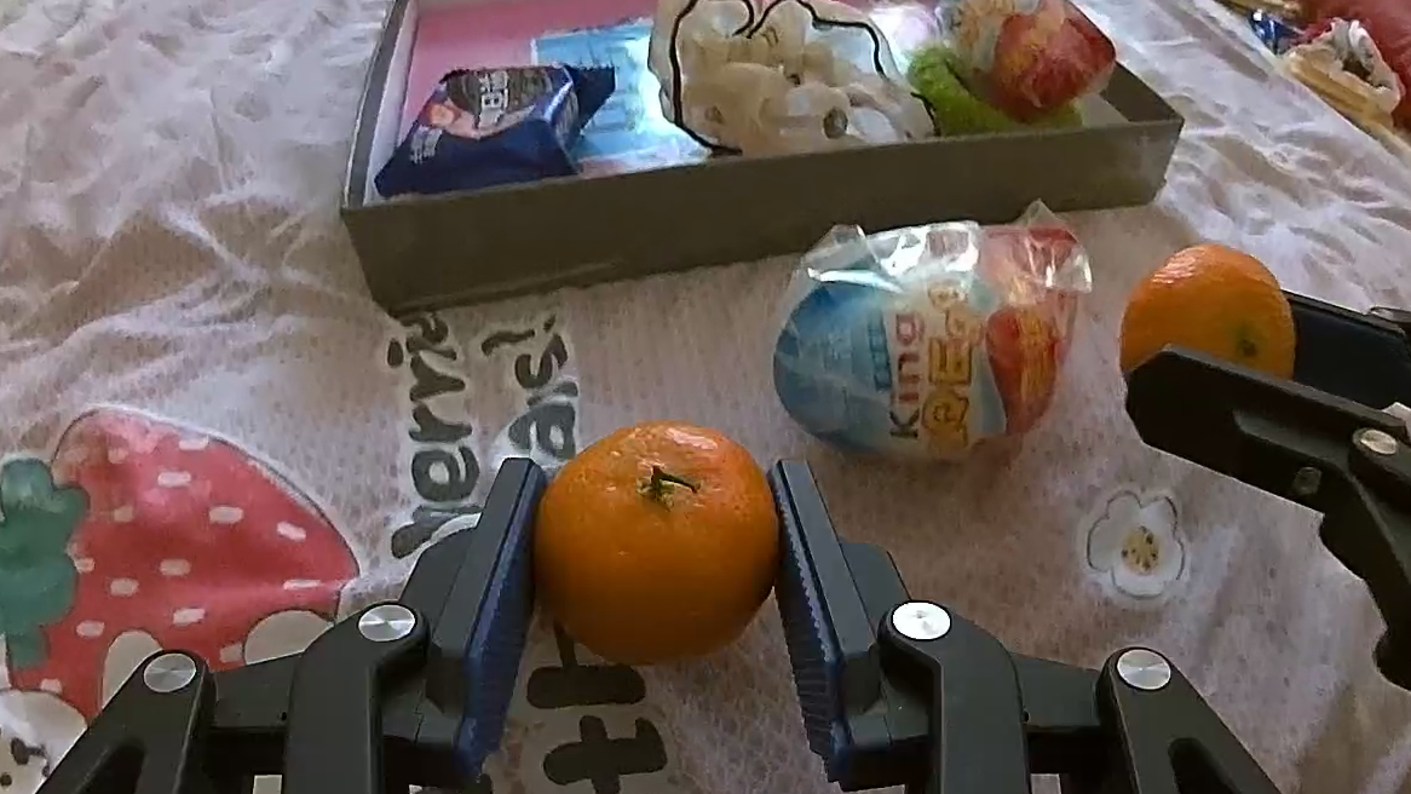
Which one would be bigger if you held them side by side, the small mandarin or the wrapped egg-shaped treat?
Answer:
The wrapped egg-shaped treat
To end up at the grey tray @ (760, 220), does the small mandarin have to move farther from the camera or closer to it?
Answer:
Farther
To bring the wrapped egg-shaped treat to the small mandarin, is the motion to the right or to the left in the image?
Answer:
Left
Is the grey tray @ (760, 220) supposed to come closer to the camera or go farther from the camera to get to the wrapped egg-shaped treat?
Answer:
Closer
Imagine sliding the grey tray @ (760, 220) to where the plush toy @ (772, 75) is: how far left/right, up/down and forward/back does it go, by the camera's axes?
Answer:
0.5 cm to the right, 4.5 cm up, 0.1 cm forward
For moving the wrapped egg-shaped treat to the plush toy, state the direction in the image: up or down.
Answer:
Up
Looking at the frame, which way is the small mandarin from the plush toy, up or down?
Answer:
Down
